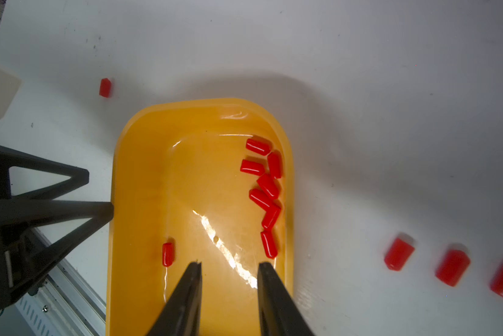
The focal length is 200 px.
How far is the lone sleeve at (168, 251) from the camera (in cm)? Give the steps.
Physical size ≈ 2.6 cm
Endpoints: (168, 242), (168, 266)
Size in pixels = 266 - 242 = 24 px
Distance from the camera = focal length * physical size / size in pixels = 200 * 2.6 / 24 = 21.7 cm
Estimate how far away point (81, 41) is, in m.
0.30
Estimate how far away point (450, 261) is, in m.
0.15
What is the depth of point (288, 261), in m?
0.14
